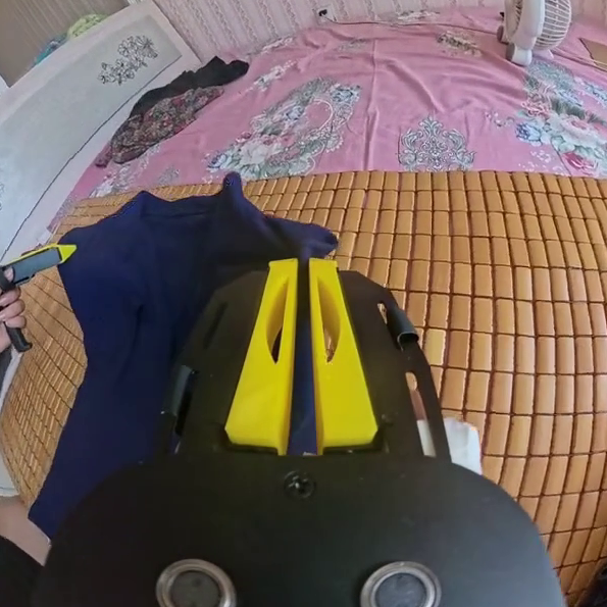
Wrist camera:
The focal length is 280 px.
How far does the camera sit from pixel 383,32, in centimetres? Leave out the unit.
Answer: 58.1
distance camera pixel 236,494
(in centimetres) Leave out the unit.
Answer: 4.8
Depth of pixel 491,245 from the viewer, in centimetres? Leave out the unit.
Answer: 25.6
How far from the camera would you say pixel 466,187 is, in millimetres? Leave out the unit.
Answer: 292
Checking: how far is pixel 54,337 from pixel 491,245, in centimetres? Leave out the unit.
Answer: 73.8
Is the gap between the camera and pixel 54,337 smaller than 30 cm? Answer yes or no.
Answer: No
